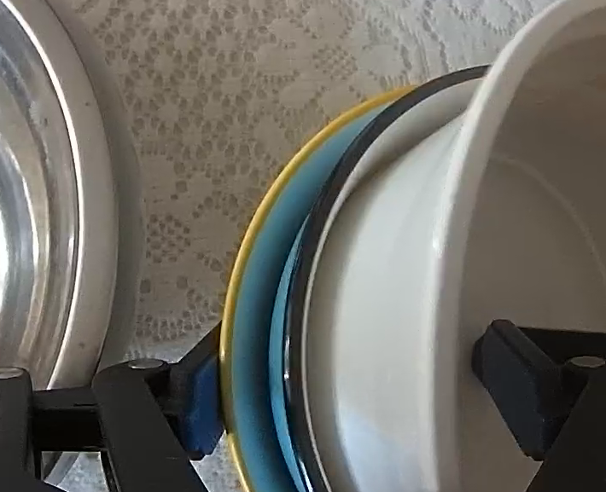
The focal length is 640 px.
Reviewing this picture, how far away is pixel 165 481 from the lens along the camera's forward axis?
0.071m

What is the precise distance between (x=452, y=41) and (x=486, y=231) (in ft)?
0.419

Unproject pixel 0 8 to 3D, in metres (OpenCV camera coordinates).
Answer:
(-0.078, -0.058, 0.140)

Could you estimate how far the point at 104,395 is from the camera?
0.297 feet

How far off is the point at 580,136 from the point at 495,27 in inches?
5.13

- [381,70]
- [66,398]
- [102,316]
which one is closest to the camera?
[66,398]

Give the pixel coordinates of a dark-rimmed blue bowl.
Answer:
[278, 299]

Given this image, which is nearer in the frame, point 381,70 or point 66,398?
point 66,398

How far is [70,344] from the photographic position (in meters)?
0.134

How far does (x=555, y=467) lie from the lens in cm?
7.1

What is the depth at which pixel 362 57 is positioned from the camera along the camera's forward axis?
23.8 centimetres

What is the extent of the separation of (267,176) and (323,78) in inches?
1.78

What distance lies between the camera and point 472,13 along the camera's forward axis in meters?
0.262

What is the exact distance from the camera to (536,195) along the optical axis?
0.543ft

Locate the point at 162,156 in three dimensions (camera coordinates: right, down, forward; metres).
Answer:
(-0.047, -0.029, 0.207)

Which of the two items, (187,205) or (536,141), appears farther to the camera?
(187,205)

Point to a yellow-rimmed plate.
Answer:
(244, 265)

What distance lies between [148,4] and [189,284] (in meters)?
0.102

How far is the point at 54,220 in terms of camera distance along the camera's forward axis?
0.504 feet
